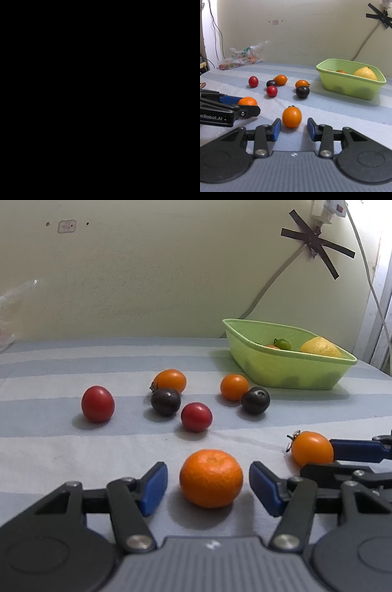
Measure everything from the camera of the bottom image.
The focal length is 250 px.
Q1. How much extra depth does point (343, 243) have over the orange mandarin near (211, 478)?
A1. That's about 33.0 centimetres.

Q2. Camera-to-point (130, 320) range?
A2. Around 46.0 centimetres.

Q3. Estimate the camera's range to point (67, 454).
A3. Around 17.4 centimetres.

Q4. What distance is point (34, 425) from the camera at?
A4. The camera is 19.7 centimetres from point (34, 425).

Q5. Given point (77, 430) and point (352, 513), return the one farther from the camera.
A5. Point (77, 430), I'd say.

